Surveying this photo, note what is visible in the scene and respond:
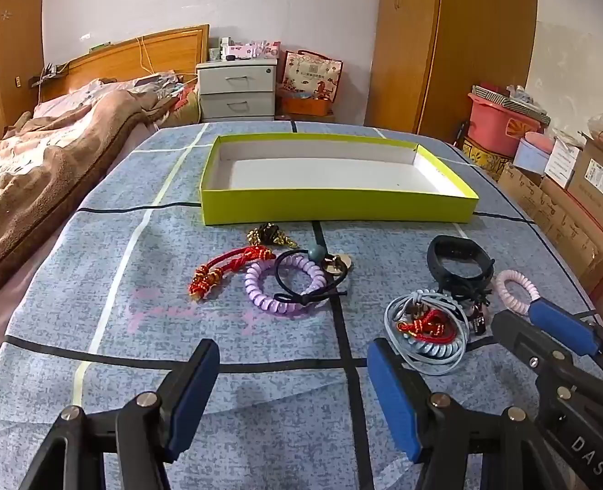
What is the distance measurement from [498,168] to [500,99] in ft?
1.00

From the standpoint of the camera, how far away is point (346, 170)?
33.1 cm

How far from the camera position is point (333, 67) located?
144.5 cm

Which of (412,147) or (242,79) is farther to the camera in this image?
(242,79)

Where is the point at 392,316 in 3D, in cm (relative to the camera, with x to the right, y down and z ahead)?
(5.6, 4.3, 16.2)

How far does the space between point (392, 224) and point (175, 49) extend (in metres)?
1.82

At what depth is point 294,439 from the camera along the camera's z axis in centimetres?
10.9

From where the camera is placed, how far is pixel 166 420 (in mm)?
60

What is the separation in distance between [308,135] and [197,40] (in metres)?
1.60

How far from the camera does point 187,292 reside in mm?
177

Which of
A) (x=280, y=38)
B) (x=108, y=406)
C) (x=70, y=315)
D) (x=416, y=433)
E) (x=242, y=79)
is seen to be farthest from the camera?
(x=280, y=38)

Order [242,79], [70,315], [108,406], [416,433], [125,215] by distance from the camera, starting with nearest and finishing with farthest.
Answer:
1. [416,433]
2. [108,406]
3. [70,315]
4. [125,215]
5. [242,79]

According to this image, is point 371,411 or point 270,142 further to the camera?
point 270,142

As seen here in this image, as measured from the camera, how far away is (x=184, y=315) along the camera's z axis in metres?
0.16

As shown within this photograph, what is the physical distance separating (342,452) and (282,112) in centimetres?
169.7

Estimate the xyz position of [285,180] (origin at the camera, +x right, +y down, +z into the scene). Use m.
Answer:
(-0.017, -0.071, 0.303)

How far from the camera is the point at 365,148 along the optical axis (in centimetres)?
36.0

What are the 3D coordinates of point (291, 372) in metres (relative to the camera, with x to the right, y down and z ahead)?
(-0.005, 0.066, 0.136)

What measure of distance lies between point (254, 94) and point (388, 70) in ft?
2.43

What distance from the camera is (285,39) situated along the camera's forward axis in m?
1.43

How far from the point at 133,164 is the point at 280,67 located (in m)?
1.50

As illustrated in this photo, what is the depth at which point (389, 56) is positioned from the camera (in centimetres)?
124.0
